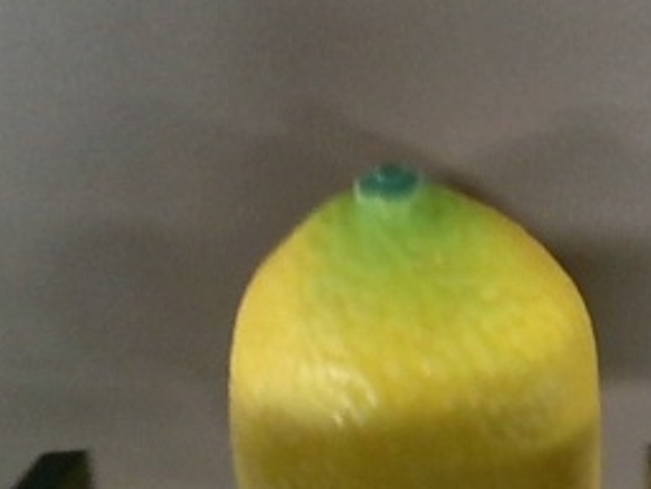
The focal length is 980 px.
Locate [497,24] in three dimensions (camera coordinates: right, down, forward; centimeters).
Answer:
(2.8, -3.6, 15.5)

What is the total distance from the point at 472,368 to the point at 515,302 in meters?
0.012

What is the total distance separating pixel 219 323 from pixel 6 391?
0.168ft

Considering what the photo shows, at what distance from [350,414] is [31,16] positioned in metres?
0.090

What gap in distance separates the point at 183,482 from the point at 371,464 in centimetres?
8.7

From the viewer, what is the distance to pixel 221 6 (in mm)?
165

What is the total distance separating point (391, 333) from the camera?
137 mm

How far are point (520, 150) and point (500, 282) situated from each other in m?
0.032

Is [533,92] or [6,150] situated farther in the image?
[6,150]

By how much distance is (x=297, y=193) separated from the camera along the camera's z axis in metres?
0.178

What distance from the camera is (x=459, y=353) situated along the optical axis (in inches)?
5.39

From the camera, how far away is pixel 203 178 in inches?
7.13

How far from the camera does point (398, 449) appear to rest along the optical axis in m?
0.138

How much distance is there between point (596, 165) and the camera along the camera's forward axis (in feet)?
0.535

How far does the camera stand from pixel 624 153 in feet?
0.528

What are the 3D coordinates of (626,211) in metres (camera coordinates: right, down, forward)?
(0.052, -0.006, 0.166)

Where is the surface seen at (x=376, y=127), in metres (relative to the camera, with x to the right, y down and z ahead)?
(0.009, -0.020, 0.169)

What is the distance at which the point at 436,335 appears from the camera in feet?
0.449
